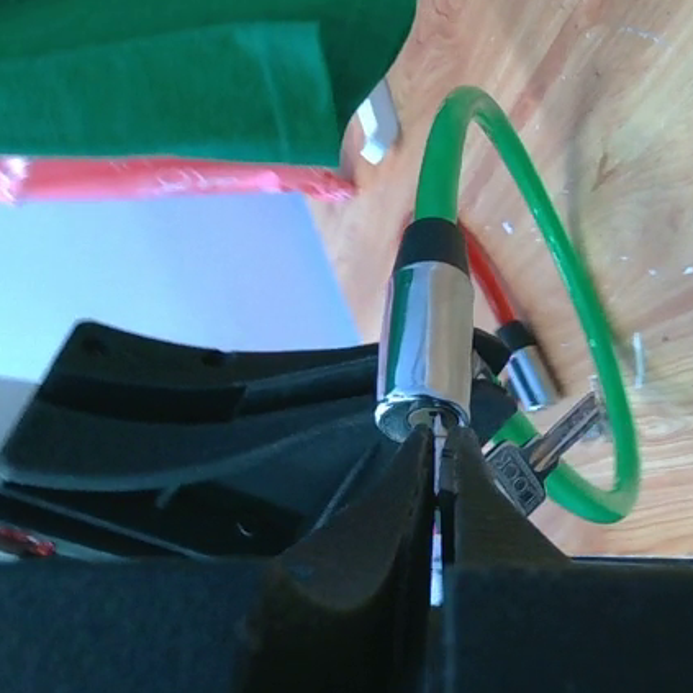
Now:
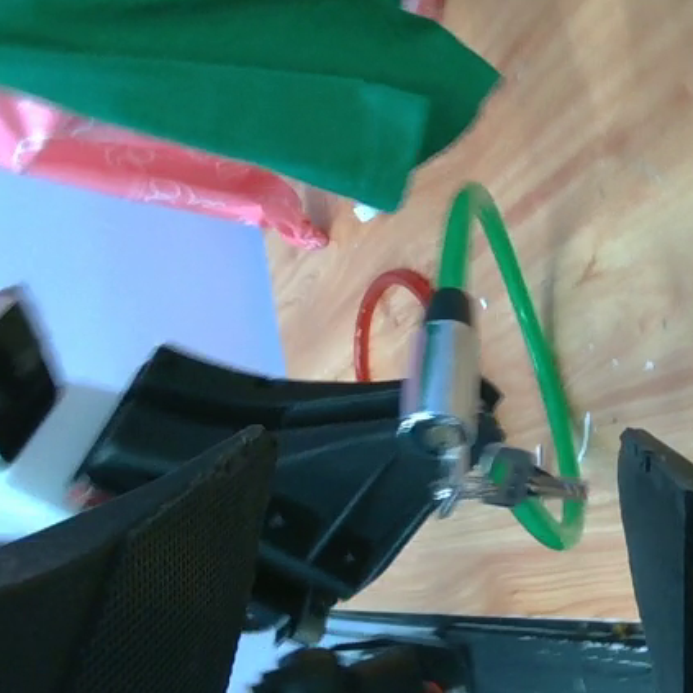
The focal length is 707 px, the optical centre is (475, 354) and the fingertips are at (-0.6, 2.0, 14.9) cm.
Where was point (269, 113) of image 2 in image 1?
[147, 93]
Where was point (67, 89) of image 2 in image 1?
out of view
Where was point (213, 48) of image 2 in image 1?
[57, 33]
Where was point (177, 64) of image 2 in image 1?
[19, 65]
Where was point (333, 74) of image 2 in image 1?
[204, 25]
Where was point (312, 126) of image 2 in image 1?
[202, 94]
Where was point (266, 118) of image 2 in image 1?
[140, 101]
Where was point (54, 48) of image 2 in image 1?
out of view
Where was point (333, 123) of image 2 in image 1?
[221, 84]
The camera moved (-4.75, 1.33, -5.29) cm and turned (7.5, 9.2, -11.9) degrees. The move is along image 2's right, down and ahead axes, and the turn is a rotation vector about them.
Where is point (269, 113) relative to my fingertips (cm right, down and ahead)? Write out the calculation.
Same point in image 1: (147, 93)
Lens distortion: small
Without the rotation = (147, 93) rotated by (-7.5, -9.2, 11.9) degrees = (74, 101)
Parallax in x = 74 - 269 = -195 px
Pixels from centre = 74 - 475 = -401 px
Depth = (focal length * move right - pixels from centre * move ahead) / parallax = (707 * (-4.75) - (-401) * (-5.29)) / (-195) = (-3358.25 - 2121.29) / (-195) = -5479.54 / (-195) = 28.1 cm
Right of the camera = (x - centre x) * depth / focal length = (269 - 475) * 28.1 / 707 = -8.2 cm
Down from the camera = (y - centre y) * depth / focal length = (113 - 354) * 28.1 / 707 = -9.6 cm
Offset = (right, down, depth) - fingertips = (-8.2, -9.6, 28.1) - (-0.6, 2.0, 14.9) = (-7.6, -11.6, 13.2) cm
Between the fingers? no
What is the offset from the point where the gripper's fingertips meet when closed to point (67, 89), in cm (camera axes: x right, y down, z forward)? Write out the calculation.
Same point in image 1: out of view, so can't triangulate
Depth ~ 24.2 cm
Right of the camera ~ -14.1 cm
Down from the camera ~ -9.2 cm
Offset = (right, down, depth) - fingertips = (-14.1, -9.2, 24.2) - (-0.6, 2.0, 14.9) = (-13.5, -11.2, 9.3) cm
Between the fingers? no
